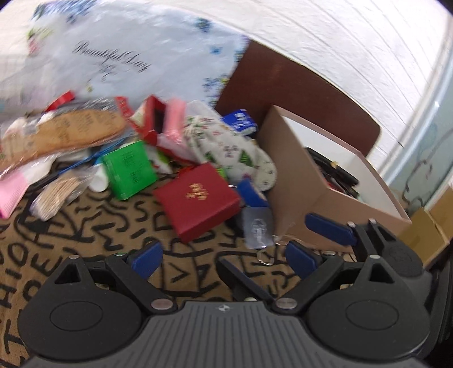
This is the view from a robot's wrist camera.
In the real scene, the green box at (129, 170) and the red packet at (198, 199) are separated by 9.6 cm, point to point.
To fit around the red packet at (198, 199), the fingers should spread 7.8 cm.
